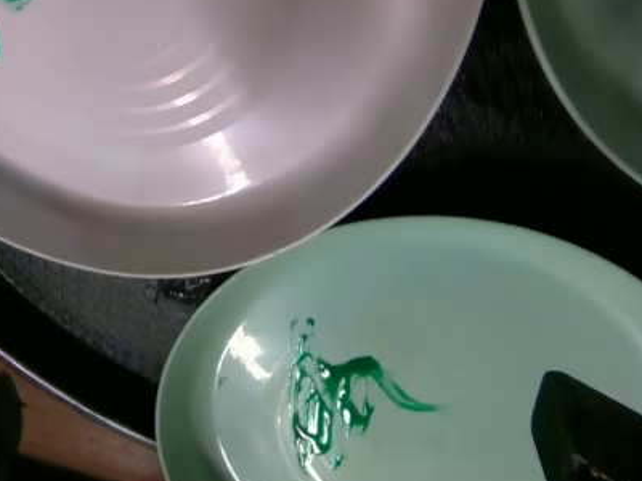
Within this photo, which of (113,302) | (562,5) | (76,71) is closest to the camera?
(562,5)

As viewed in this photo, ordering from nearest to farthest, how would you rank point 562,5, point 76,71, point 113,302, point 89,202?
point 562,5
point 76,71
point 89,202
point 113,302

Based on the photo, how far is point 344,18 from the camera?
0.441 feet

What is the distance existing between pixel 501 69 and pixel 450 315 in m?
0.08

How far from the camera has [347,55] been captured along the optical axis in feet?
0.46

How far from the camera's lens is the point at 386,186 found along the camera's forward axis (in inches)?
6.48

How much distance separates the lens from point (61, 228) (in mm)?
169

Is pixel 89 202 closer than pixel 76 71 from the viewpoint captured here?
No

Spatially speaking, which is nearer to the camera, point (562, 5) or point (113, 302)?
point (562, 5)

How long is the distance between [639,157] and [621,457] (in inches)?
3.28

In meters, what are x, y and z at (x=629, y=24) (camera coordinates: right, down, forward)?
(0.073, -0.052, 0.130)

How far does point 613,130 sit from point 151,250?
13.6cm

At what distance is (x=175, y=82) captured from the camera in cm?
14.8

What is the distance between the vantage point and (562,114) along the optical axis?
0.487 ft

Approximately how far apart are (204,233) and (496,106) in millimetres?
95

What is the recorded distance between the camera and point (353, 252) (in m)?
0.17

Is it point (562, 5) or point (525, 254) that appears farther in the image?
point (525, 254)

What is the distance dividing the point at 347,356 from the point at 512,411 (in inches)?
2.35

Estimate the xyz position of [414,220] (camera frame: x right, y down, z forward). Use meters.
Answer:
(0.026, -0.006, 0.152)

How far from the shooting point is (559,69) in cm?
12.4

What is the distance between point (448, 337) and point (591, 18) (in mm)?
102

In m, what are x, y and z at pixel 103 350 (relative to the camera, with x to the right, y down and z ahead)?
(-0.093, 0.047, 0.215)

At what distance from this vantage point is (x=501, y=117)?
0.492 feet
